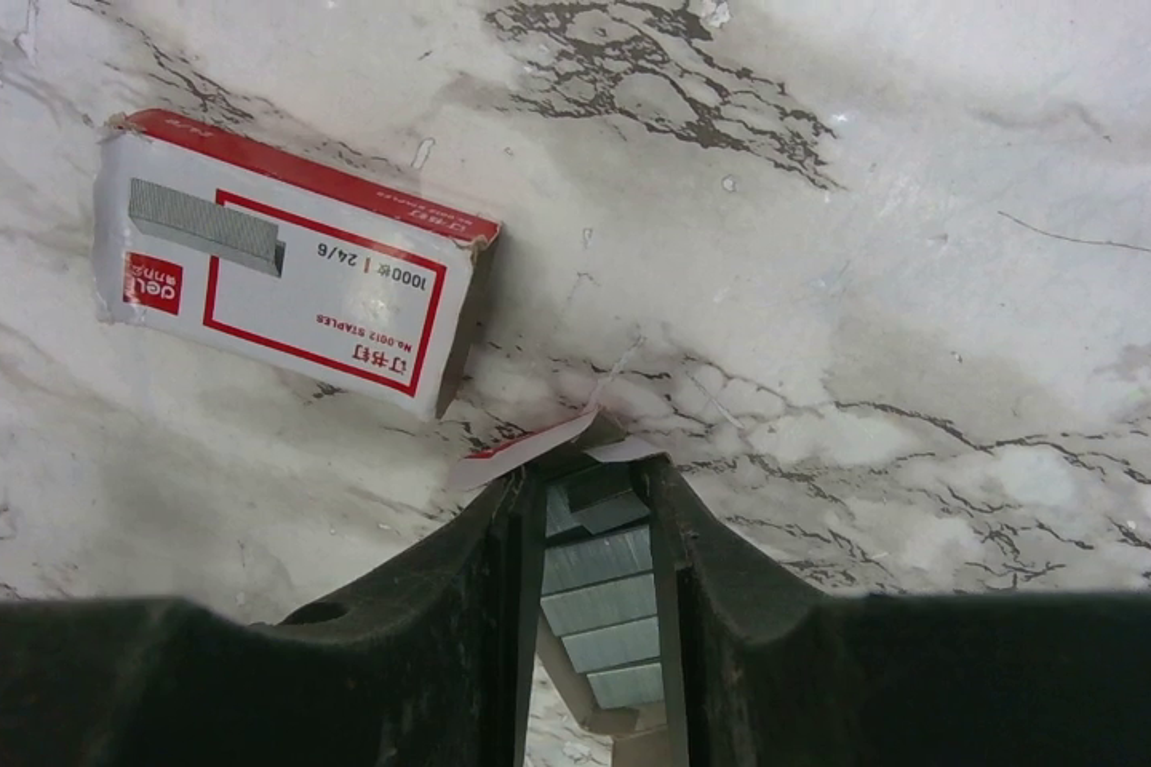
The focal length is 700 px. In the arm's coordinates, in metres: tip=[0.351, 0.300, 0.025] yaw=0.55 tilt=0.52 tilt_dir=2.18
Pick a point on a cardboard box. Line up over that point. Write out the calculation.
Cardboard box: pixel (269, 256)
Spot straight below the gripper: (596, 464)
Offset right in the picture ≈ -0.058 m
Offset up in the picture ≈ 0.049 m
Picture right, in the arm's axes = (cos(yaw), sin(yaw)) = (cos(0.55), sin(0.55)) = (0.853, 0.523)
Picture up, in the arm's axes = (-sin(yaw), cos(yaw)) = (-0.523, 0.853)
Move = offset right · picture right + offset up · picture up = -0.058 · (0.853, 0.523) + 0.049 · (-0.523, 0.853) = (-0.075, 0.011) m
Goal = tip + move = (0.351, 0.300) + (-0.075, 0.011) = (0.276, 0.311) m
Length of the move = √((-0.075)² + 0.011²) = 0.076 m
Lined up before moving (within 0.02 m)? 0.076 ≥ 0.02, so no
